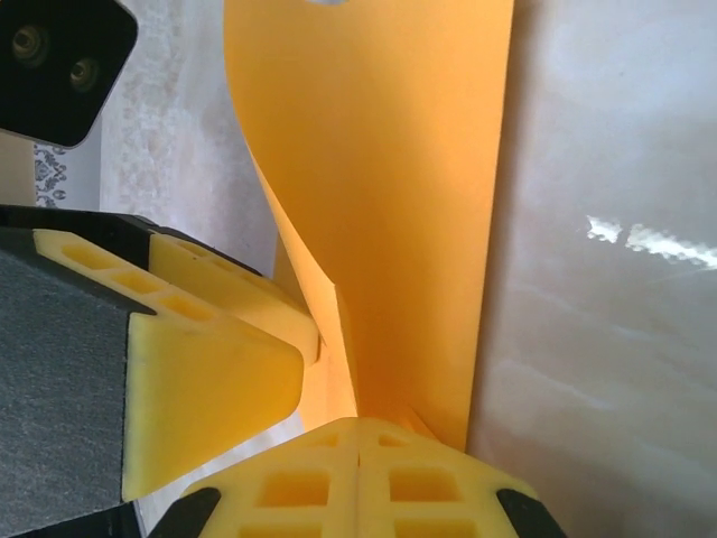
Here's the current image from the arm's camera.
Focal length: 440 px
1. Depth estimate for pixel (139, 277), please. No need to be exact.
That's 9 centimetres.
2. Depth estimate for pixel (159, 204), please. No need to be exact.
That's 29 centimetres.
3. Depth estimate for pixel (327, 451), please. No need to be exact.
That's 8 centimetres.
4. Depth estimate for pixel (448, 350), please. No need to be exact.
That's 9 centimetres.
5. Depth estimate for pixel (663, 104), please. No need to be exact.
That's 6 centimetres.
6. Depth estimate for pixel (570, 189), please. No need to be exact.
That's 7 centimetres.
